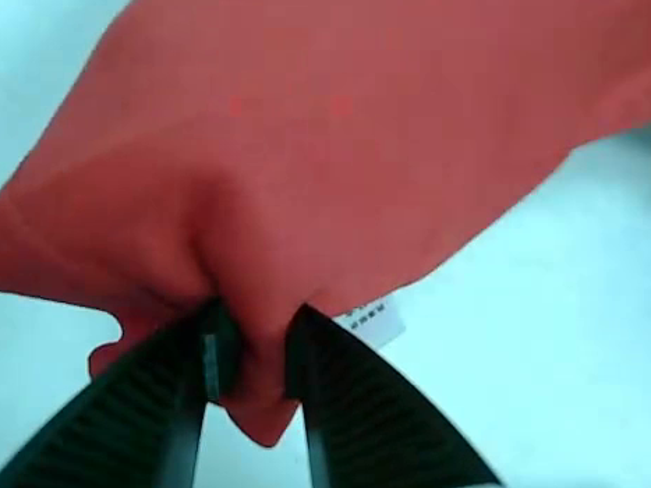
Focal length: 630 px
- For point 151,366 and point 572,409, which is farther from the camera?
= point 572,409
